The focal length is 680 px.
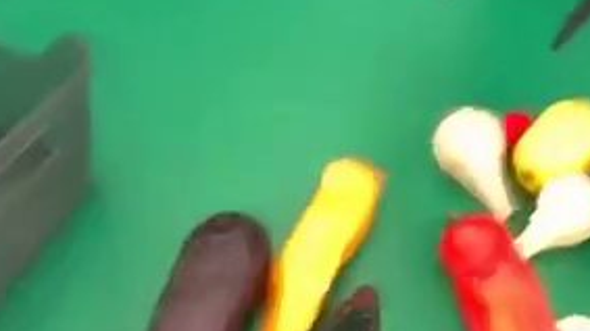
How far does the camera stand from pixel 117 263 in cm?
32.9

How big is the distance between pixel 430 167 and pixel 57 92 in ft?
0.662

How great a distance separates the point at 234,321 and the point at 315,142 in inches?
5.74

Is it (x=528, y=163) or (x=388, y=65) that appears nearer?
(x=528, y=163)

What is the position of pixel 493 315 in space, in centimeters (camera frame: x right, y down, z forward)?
(9.2, 7.0, 30.0)

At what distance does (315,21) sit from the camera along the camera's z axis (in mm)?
486

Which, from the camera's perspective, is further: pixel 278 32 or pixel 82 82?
pixel 278 32

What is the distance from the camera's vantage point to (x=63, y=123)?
0.316 metres

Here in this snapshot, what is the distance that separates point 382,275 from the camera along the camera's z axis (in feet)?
1.107

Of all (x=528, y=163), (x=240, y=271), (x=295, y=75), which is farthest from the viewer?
(x=295, y=75)

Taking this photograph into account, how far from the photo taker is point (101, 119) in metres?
0.394

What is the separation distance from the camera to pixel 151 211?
1.154 feet

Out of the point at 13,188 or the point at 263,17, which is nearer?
the point at 13,188

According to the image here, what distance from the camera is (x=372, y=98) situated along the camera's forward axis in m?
0.435

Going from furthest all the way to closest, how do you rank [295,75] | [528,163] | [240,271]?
[295,75], [528,163], [240,271]

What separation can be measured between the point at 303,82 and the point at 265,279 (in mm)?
167

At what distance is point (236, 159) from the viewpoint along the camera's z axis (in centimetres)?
38.4

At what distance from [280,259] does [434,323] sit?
82mm

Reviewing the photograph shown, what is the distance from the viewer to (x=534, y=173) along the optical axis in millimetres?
378

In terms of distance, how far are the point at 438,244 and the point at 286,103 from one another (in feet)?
0.441

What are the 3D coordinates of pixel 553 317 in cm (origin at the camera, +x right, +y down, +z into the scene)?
(12.2, 7.2, 30.2)

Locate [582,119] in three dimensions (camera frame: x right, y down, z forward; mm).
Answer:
(170, -28, 383)

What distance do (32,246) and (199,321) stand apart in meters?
0.095
